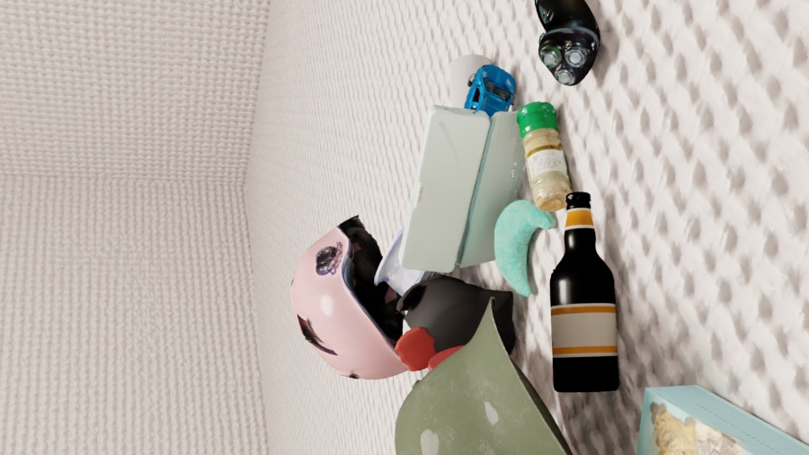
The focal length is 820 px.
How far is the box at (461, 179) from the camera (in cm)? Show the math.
Opposite edges: (481, 111), (447, 273)
Actual size ≈ 18.3 cm
Size in the image = √((481 - 447)² + (273 - 111)²) = 166 px
Distance from the camera = focal length · actual size / size in the image = 820 · 18.3 / 166 = 90.4 cm
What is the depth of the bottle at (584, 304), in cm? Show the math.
Opposite edges: (578, 191), (586, 393)
Actual size ≈ 18.4 cm
Size in the image = √((586 - 578)² + (393 - 191)²) = 202 px
Distance from the camera = focal length · actual size / size in the image = 820 · 18.4 / 202 = 74.7 cm
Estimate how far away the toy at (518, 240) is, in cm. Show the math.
Opposite edges: (534, 203), (506, 280)
Actual size ≈ 9.0 cm
Size in the image = √((534 - 506)² + (280 - 203)²) = 82 px
Distance from the camera = focal length · actual size / size in the image = 820 · 9.0 / 82 = 90.0 cm
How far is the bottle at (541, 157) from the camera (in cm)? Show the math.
Opposite edges: (534, 101), (555, 211)
Actual size ≈ 11.4 cm
Size in the image = √((555 - 534)² + (211 - 101)²) = 112 px
Distance from the camera = focal length · actual size / size in the image = 820 · 11.4 / 112 = 83.5 cm
